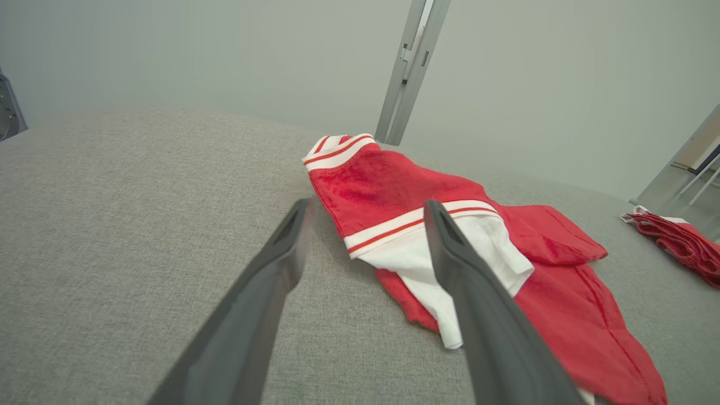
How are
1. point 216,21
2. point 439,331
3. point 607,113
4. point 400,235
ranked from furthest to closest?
point 607,113 → point 216,21 → point 400,235 → point 439,331

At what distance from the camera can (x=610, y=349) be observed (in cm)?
21.6

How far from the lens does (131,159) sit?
0.276m

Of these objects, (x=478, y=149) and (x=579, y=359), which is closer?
(x=579, y=359)

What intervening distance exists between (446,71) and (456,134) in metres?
0.183

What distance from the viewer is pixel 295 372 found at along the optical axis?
163 millimetres

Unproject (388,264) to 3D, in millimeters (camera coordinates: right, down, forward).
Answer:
(23, 53, 207)

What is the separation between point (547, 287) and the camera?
0.248m

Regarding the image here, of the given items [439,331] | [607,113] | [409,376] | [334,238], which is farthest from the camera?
[607,113]

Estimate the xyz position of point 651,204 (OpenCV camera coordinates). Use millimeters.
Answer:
(1124, 42, 1004)

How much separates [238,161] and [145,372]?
0.216m

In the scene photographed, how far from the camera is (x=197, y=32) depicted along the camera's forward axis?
0.626 meters

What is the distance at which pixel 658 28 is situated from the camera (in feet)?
2.134

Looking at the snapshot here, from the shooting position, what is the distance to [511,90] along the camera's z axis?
0.728 meters

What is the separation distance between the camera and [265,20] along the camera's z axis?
0.622 m

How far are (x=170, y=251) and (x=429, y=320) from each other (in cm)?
19.8

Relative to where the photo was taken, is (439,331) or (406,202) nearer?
(439,331)

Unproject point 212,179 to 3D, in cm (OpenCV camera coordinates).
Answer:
(-14.9, -1.5, 27.7)

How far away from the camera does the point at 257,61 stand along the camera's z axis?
670mm

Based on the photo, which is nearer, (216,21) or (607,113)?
(216,21)

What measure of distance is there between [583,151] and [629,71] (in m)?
0.243

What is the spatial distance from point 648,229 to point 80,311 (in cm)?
68.3

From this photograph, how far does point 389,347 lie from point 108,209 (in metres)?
0.247
